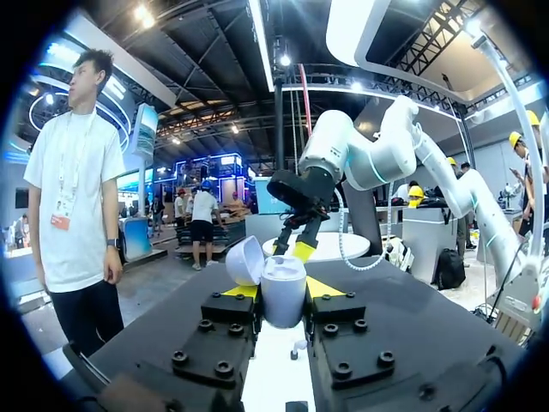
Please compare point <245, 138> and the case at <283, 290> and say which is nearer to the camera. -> case at <283, 290>
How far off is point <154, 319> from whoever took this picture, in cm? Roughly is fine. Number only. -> 25
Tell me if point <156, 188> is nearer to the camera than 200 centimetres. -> Nope.
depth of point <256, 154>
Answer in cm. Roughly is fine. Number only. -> 612
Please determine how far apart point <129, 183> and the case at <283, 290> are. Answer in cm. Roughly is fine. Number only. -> 603
